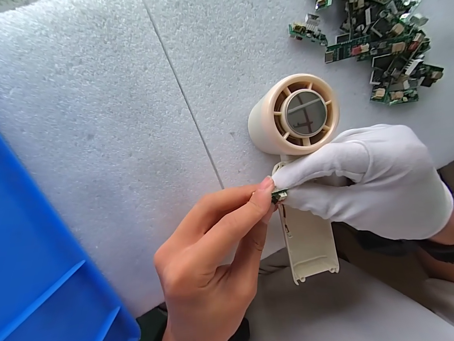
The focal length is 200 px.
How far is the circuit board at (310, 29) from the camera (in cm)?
18.4
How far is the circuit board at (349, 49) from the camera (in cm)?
18.6
